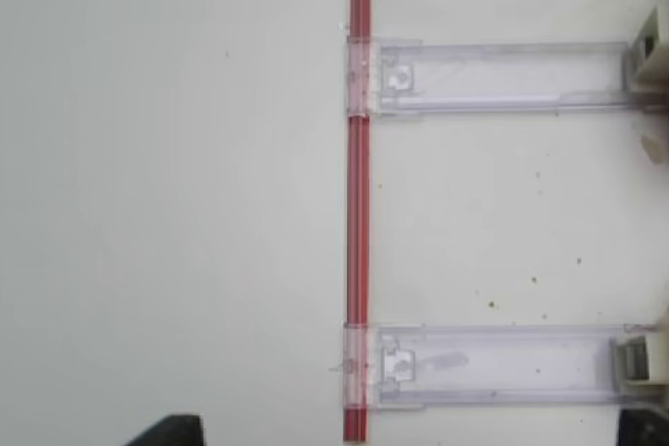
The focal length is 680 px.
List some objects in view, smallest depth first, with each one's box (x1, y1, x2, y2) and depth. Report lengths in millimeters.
red strip: [343, 0, 371, 443], 325 mm
clear plastic rail: [348, 39, 669, 116], 333 mm

